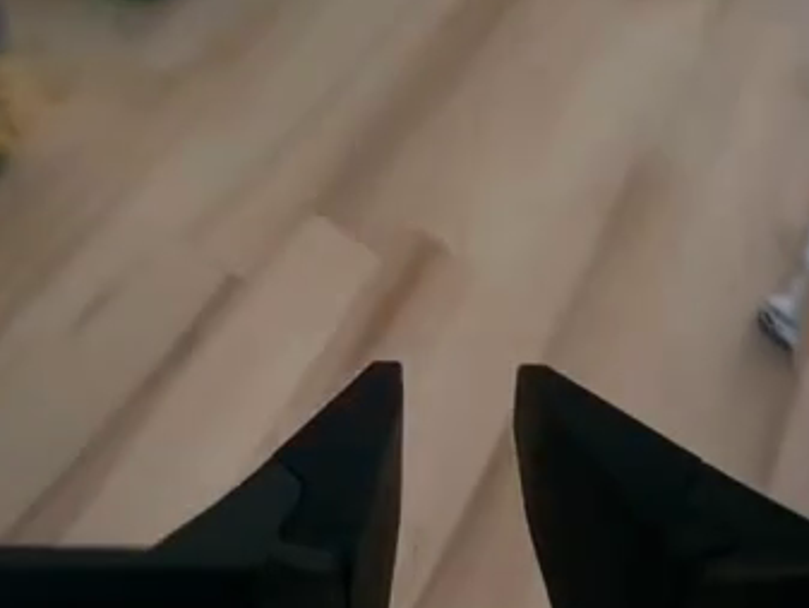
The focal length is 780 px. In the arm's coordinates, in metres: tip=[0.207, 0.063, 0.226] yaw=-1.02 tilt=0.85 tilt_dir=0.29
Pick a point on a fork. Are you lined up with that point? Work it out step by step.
Fork: pixel (807, 253)
Where the gripper would land if lowered straight down: (260, 568)
Error right in the image ≈ 0.315 m
Error up in the image ≈ 0.187 m
Image right, in the arm's axes = (cos(yaw), sin(yaw)) = (cos(-1.02), sin(-1.02)) = (0.523, -0.852)
Image up, in the arm's axes = (-sin(yaw), cos(yaw)) = (0.852, 0.523)
Move = error right · image right + error up · image up = 0.315 · (0.523, -0.852) + 0.187 · (0.852, 0.523) = (0.324, -0.171) m
Goal = tip + move = (0.207, 0.063) + (0.324, -0.171) = (0.531, -0.108) m
Distance to move = √(0.324² + (-0.171)²) = 0.366 m
Lined up (within 0.02 m)? 0.366 ≥ 0.02, so no
